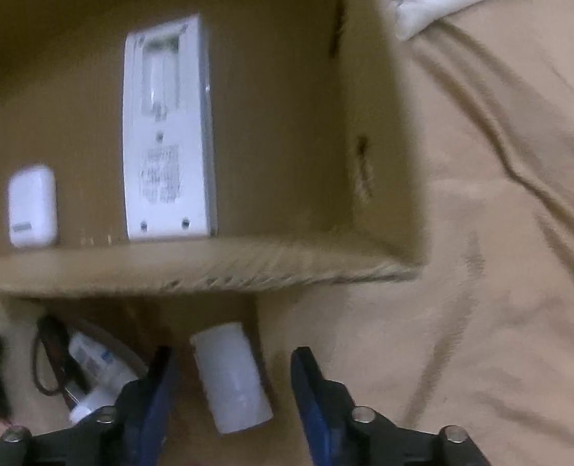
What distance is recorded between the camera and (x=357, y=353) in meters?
0.134

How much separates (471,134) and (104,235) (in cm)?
22.3

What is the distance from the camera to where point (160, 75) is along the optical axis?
0.143 m

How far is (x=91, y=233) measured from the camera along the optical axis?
0.539ft

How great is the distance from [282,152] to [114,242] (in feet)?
0.346

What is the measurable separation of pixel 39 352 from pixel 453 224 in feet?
0.834

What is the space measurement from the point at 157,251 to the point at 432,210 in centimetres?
12.9

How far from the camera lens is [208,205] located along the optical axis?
147mm

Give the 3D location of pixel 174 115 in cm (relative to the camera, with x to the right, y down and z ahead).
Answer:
(-5.3, -5.9, 14.2)

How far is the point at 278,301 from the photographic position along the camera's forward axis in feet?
0.467

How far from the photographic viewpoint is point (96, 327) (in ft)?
0.439

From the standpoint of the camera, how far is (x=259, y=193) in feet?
0.508

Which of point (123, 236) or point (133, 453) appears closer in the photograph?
point (133, 453)

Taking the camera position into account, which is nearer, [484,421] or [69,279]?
[69,279]

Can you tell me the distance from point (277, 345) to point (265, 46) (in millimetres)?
156

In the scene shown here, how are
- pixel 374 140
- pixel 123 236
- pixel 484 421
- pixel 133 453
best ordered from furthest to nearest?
pixel 123 236 > pixel 484 421 > pixel 374 140 > pixel 133 453

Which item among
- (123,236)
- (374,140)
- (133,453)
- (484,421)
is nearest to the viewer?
(133,453)

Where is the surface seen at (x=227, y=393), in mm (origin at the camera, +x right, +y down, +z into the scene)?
(-23, 66, 118)

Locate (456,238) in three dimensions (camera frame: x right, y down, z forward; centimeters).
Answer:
(8.6, 0.0, 14.4)

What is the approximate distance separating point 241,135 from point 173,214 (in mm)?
53

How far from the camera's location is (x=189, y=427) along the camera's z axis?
0.431 feet

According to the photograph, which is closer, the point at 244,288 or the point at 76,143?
the point at 244,288

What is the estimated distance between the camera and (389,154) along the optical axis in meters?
0.075
